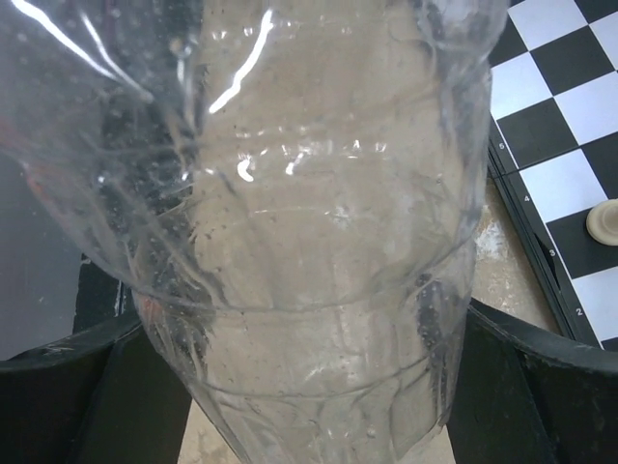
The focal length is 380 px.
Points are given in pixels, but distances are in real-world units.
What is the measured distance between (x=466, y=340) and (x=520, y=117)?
0.633 feet

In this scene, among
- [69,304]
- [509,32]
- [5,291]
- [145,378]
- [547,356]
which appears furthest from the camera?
[5,291]

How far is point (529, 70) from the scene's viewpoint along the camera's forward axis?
24.1 cm

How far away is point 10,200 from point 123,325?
0.418 metres

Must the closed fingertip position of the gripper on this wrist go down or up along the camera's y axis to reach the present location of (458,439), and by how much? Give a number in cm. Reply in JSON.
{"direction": "down", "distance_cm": 4.0}

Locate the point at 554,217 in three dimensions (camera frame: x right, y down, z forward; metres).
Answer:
(0.141, -0.012, 0.223)

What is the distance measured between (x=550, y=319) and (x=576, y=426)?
0.660 feet

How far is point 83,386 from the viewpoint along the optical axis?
0.227 feet

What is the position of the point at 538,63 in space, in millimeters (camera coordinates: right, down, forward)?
(141, -111, 239)

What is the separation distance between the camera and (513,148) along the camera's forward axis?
0.236 meters

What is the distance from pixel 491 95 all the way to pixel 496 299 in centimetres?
13.3

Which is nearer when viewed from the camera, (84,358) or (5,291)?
(84,358)

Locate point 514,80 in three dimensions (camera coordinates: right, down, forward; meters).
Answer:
(0.128, -0.101, 0.243)

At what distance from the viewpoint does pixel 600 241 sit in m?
0.208

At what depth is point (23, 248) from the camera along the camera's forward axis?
1.249ft

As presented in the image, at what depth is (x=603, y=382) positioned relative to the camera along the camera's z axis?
0.173 feet

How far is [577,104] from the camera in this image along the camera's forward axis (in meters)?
0.228

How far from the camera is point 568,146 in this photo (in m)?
0.226

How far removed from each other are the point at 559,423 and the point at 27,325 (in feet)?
1.444

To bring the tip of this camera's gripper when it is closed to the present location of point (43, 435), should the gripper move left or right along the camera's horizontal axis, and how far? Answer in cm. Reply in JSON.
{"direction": "left", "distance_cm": 4.4}

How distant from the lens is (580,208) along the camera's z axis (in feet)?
0.719

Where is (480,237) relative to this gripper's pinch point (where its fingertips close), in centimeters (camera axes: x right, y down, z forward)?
(11.1, -1.8, 10.3)

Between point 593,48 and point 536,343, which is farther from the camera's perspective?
point 593,48

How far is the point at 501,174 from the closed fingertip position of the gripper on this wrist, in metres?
0.157

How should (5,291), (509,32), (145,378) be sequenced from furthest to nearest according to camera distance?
1. (5,291)
2. (509,32)
3. (145,378)

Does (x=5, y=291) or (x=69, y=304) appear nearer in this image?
(x=69, y=304)

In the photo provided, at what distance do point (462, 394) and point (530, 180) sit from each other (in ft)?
0.571
